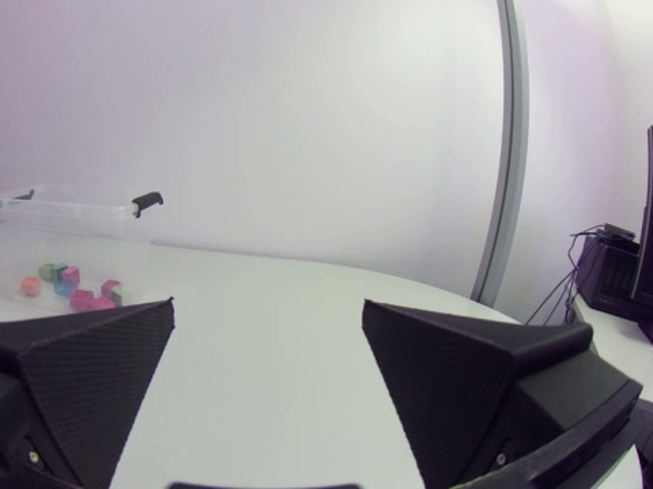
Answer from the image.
please estimate depth for the container
Reply in plain English.

It's 30.5 centimetres away.

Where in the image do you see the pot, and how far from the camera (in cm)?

I can't find the pot in this picture.

